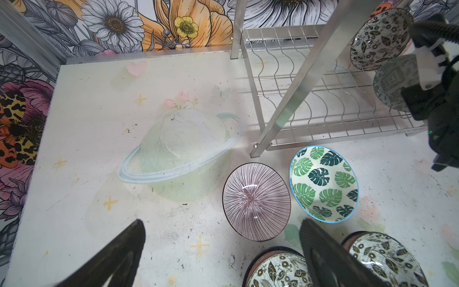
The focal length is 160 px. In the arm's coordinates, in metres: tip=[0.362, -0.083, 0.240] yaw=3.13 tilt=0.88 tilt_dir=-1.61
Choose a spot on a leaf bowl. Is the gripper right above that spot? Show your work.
Leaf bowl: at (324, 185)
Spot straight below the gripper: (218, 220)
Offset right in the image ~ 0.211 m
Offset up in the image ~ 0.056 m
Image right, in the arm's axes = (cos(yaw), sin(yaw)) = (cos(3.13), sin(3.13)) = (-1.000, 0.012)
Image up, in the arm's axes = (-sin(yaw), cos(yaw)) = (-0.012, -1.000)
Move = offset right * image right + offset up * image up = 0.211 * (-1.000, 0.012) + 0.056 * (-0.012, -1.000) = (-0.212, -0.053) m
Goal = tip + move = (0.362, -0.083) + (-0.212, -0.053) = (0.150, -0.136) m
Length of the move = sqrt((-0.212)**2 + (-0.053)**2) = 0.219 m
Lined up (within 0.02 m)? 0.219 >= 0.02, so no
